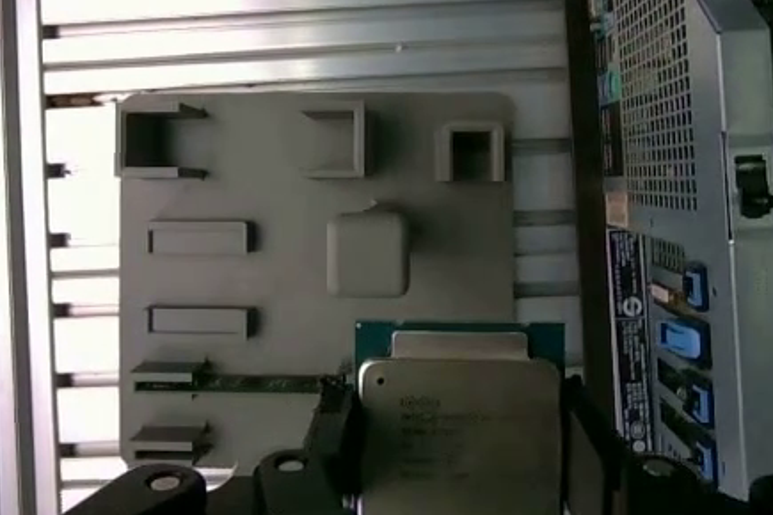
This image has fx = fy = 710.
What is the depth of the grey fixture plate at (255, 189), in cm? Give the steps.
Real size ≈ 21.5 cm
Opposite edges: (120, 281), (511, 277)
Size in pixels = sqrt((511 - 120)^2 + (281 - 277)^2) = 391 px
Distance from the camera = focal length * real size / size in pixels = 710 * 21.5 / 391 = 39.0 cm
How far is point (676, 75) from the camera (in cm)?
26.2
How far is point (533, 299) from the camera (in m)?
0.388
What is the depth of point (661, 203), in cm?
28.5
